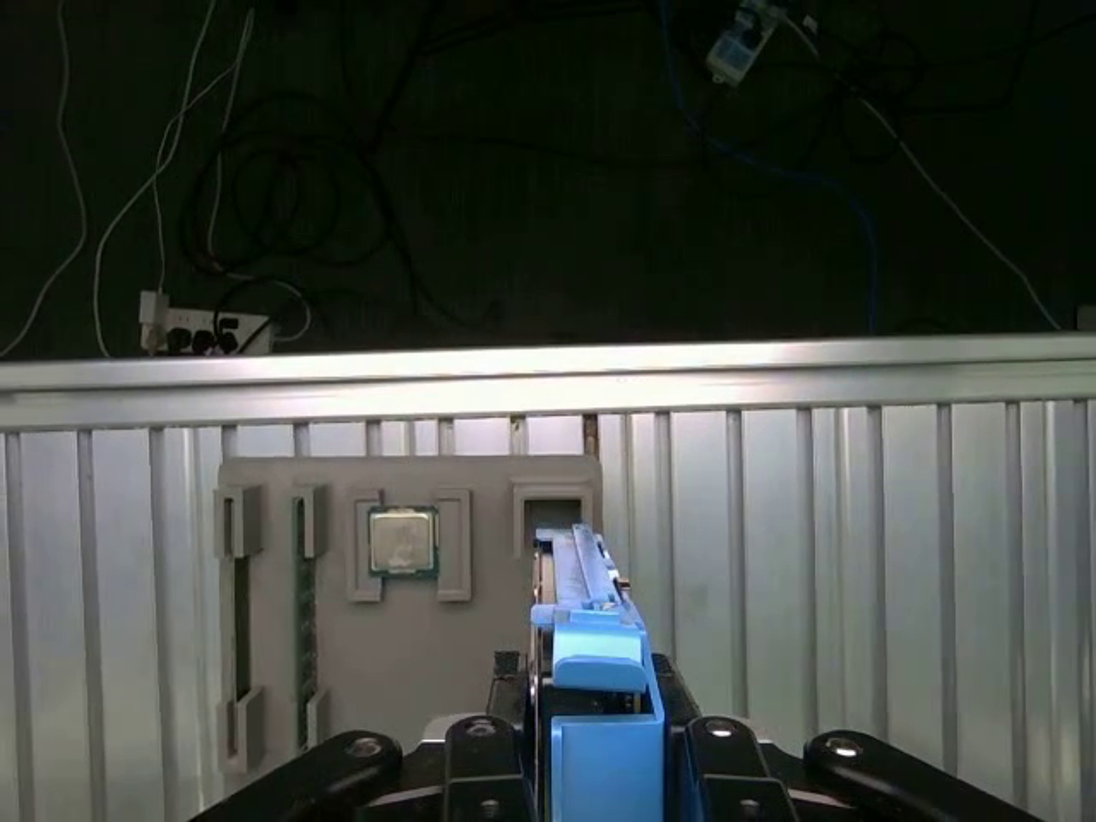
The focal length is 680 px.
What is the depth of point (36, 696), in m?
0.370
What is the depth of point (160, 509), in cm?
36.9
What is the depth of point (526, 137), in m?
1.190
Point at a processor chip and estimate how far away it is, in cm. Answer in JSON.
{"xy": [401, 531], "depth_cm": 35.2}
